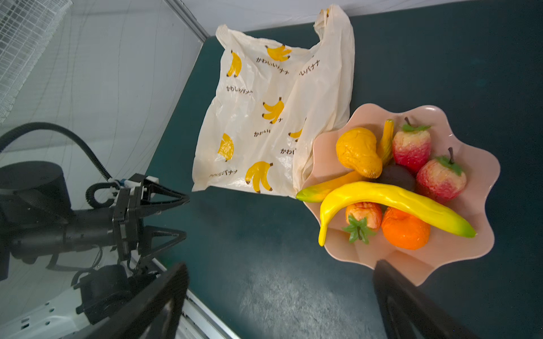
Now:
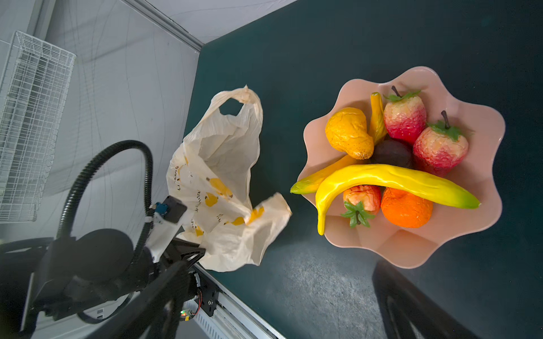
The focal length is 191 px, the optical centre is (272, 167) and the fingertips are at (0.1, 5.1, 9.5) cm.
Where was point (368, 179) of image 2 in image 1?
[377, 197]
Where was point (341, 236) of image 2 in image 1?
[339, 249]
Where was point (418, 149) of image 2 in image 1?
[423, 177]
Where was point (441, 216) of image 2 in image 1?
[436, 242]
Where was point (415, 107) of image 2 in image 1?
[425, 139]
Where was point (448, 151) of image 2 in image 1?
[451, 183]
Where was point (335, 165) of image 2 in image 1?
[341, 180]
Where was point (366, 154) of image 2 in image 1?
[375, 174]
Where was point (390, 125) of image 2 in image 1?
[399, 152]
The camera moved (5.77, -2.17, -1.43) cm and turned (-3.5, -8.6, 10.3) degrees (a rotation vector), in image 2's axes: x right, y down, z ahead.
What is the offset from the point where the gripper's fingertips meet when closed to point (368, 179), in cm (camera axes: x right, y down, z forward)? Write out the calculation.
Match in image 1: (377, 197)
Lens distortion: small
Corrected for the turn = (377, 197) rotated by (3.5, 8.6, -10.3) degrees = (420, 164)
Shift in x = 420 - 368 = 52 px
Pixels from centre = 420 - 272 = 148 px
Depth = (focal length * move right - pixels from centre * move ahead) / shift = (191 * 5.77 - 148 * (-1.43)) / 52 = (1102.07 - (-211.64)) / 52 = 1313.71 / 52 = 25.3 cm
Right of the camera = (x - centre x) * depth / focal length = (368 - 272) * 25.3 / 191 = 12.7 cm
Down from the camera = (y - centre y) * depth / focal length = (179 - 167) * 25.3 / 191 = 1.6 cm
Offset = (right, down, depth) - fingertips = (12.7, 1.6, 25.3) - (0.1, 5.1, 9.5) = (12.6, -3.5, 15.8) cm
Between the fingers? no
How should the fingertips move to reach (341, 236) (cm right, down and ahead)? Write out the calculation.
Match in image 1: (339, 249)
Lens distortion: small
Corrected for the turn = (339, 249) rotated by (3.5, 8.6, -10.3) degrees = (385, 224)
Shift in x = 385 - 341 = 44 px
Pixels from centre = 385 - 272 = 113 px
Depth = (focal length * move right - pixels from centre * move ahead) / shift = (191 * 5.77 - 113 * (-1.43)) / 44 = (1102.07 - (-161.59)) / 44 = 1263.66 / 44 = 28.7 cm
Right of the camera ~ 10.4 cm
Down from the camera ~ 9.7 cm
Offset = (right, down, depth) - fingertips = (10.4, 9.7, 28.7) - (0.1, 5.1, 9.5) = (10.3, 4.6, 19.2) cm
Between the fingers? no
